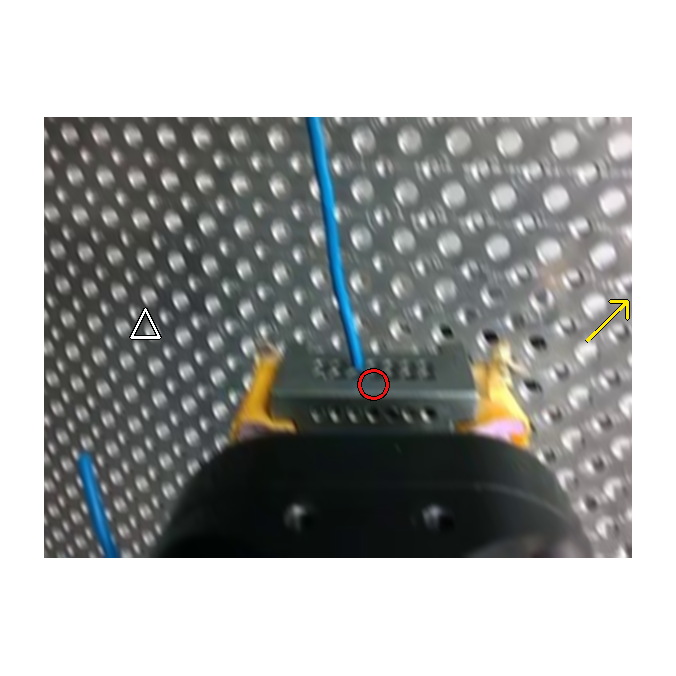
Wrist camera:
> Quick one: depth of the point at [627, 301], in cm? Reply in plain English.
20.8 centimetres or so.
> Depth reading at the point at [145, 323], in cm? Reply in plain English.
30.2 centimetres or so.
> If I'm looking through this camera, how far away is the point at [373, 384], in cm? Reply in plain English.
Looks like 11.6 centimetres.
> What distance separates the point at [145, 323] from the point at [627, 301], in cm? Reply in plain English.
Straight line: 23.4 centimetres.
